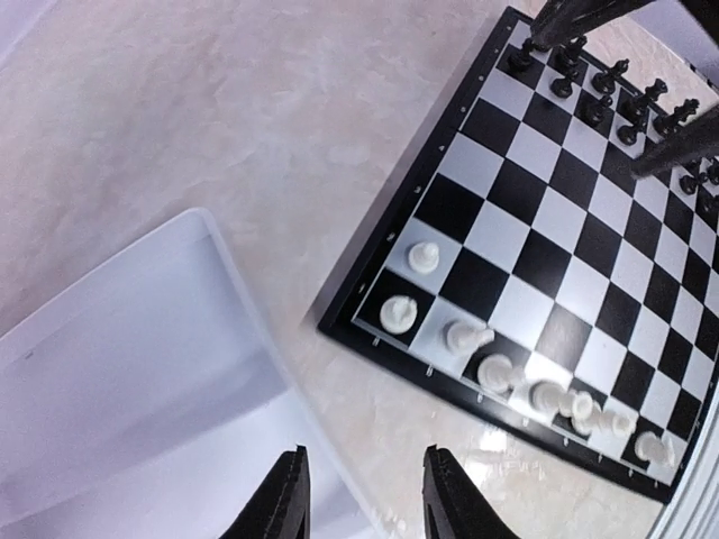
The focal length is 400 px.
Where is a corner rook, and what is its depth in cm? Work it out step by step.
Location: (396, 312)
Opposite edges: (398, 294), (398, 334)
Span in the image = 334 - 294 = 40 px
Physical span ≈ 2.0 cm
Depth = focal length × physical span / span in the image = 400 × 2.0 / 40 = 20.0 cm
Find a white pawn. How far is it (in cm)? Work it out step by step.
Location: (422, 257)
Opposite edges: (423, 241), (423, 274)
Span in the image = 274 - 241 = 33 px
Physical span ≈ 1.7 cm
Depth = focal length × physical span / span in the image = 400 × 1.7 / 33 = 20.6 cm
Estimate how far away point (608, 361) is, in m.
0.20
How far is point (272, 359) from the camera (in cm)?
21.1
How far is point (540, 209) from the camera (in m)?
0.22
